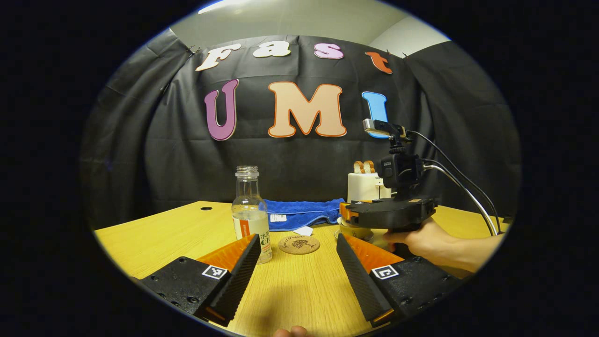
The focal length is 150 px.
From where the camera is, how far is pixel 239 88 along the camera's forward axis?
2.026 feet

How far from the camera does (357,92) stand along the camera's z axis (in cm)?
65.1

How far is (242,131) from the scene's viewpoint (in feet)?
2.126

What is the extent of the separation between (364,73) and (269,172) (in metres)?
0.842

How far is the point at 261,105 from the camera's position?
2.074 ft

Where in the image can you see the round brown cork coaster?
(298, 244)

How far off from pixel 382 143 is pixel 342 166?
25.0cm

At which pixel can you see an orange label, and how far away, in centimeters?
(244, 227), 21.0 centimeters

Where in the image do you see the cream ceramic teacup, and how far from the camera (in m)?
(352, 230), 0.277 m

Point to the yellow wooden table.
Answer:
(154, 238)

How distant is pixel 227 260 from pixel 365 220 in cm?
15.7

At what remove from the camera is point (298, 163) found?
2.199ft

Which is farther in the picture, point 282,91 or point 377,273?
point 282,91

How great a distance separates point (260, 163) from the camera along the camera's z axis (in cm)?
66.5

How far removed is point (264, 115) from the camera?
638mm

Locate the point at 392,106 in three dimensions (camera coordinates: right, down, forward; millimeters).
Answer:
(506, -400, 624)

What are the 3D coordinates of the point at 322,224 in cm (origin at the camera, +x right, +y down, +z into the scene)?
(7.1, 18.2, 42.9)

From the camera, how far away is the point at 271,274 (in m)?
0.191

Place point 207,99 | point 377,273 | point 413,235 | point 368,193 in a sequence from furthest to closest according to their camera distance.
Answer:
point 207,99 > point 368,193 > point 413,235 > point 377,273

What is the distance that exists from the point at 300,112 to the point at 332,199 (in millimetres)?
489

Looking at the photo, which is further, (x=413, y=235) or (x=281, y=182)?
(x=281, y=182)
